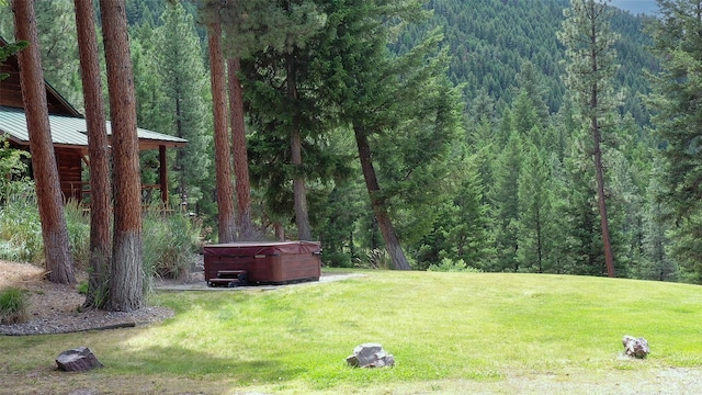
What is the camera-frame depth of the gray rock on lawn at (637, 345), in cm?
699.6
